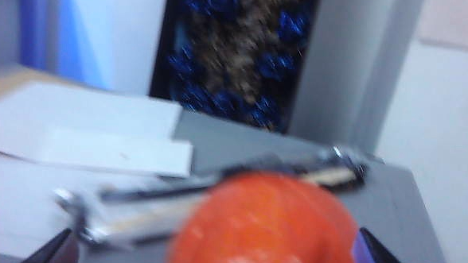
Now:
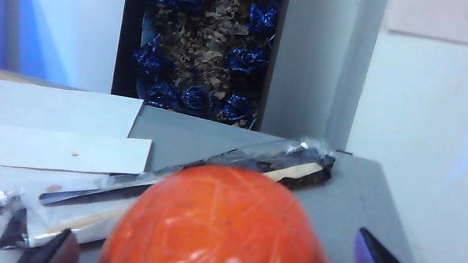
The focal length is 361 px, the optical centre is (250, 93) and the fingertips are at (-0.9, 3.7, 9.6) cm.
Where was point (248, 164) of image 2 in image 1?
[287, 171]
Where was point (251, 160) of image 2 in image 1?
[289, 168]
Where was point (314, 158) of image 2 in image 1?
[348, 166]
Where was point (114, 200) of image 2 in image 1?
[167, 201]
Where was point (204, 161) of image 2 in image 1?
[244, 166]
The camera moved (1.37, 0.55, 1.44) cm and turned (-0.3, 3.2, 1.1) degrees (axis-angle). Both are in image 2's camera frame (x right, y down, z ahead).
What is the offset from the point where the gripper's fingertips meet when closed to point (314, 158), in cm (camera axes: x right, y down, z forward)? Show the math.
Match in image 1: (348, 166)
Lens distortion: small
Corrected for the turn = (348, 166) rotated by (0.3, -3.2, -1.1) degrees = (328, 161)
Disparity in x = 328 - 314 = 14 px
Pixels from centre = 328 - 250 = 78 px
Depth = (focal length * move right - pixels from centre * move ahead) / disparity = (361 * 1.37 - 78 * 1.44) / 14 = (494.57 - 112.32) / 14 = 382.25 / 14 = 27.3 cm
Right of the camera = (x - centre x) * depth / focal length = (314 - 250) * 27.3 / 361 = 4.8 cm
Down from the camera = (y - centre y) * depth / focal length = (158 - 93) * 27.3 / 361 = 4.9 cm
Offset = (right, down, depth) - fingertips = (4.8, 4.9, 27.3) - (-0.9, 3.7, 9.6) = (5.7, 1.2, 17.7) cm
Between the fingers? no
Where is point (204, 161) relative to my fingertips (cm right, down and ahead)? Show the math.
Match in image 1: (244, 166)
Lens distortion: small
Corrected for the turn = (244, 166) rotated by (0.3, -3.2, -1.1) degrees = (225, 165)
Disparity in x = 225 - 204 = 21 px
Pixels from centre = 225 - 250 = -25 px
Depth = (focal length * move right - pixels from centre * move ahead) / disparity = (361 * 1.37 - (-25) * 1.44) / 21 = (494.57 - (-36)) / 21 = 530.57 / 21 = 25.3 cm
Right of the camera = (x - centre x) * depth / focal length = (204 - 250) * 25.3 / 361 = -3.2 cm
Down from the camera = (y - centre y) * depth / focal length = (161 - 93) * 25.3 / 361 = 4.8 cm
Offset = (right, down, depth) - fingertips = (-3.2, 4.8, 25.3) - (-0.9, 3.7, 9.6) = (-2.3, 1.1, 15.7) cm
Between the fingers? no
